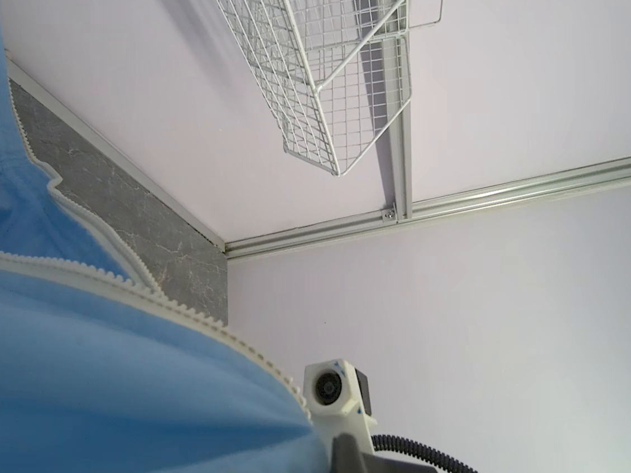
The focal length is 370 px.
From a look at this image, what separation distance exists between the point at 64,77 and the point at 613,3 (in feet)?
2.045

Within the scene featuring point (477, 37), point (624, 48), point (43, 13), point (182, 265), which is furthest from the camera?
point (182, 265)

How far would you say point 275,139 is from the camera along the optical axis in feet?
1.858

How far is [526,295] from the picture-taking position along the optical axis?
0.702 m

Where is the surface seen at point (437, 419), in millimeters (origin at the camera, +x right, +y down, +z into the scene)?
(220, 310, 674)

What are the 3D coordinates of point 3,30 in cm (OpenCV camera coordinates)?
(-31.3, -19.2, 37.8)

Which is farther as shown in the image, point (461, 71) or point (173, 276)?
point (173, 276)

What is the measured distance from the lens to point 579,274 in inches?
27.25

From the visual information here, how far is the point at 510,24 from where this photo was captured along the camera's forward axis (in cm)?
43.2

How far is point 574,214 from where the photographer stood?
72.5cm

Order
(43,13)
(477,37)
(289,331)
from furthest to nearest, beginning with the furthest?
(289,331) → (477,37) → (43,13)

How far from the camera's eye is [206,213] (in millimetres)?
726

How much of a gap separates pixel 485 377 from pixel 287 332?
38.3 centimetres

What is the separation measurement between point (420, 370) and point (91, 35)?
68.4 centimetres

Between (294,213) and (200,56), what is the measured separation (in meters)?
0.376

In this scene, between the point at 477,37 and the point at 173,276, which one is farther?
the point at 173,276

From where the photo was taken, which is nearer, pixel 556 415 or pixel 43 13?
pixel 43 13

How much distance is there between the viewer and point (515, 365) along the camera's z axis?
67.2 cm

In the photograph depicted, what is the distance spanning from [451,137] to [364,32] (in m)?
0.252

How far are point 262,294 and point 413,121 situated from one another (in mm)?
456

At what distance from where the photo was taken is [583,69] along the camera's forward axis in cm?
50.7

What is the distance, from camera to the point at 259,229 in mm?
803

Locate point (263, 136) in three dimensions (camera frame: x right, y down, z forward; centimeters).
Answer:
(-7.7, -13.6, 55.7)
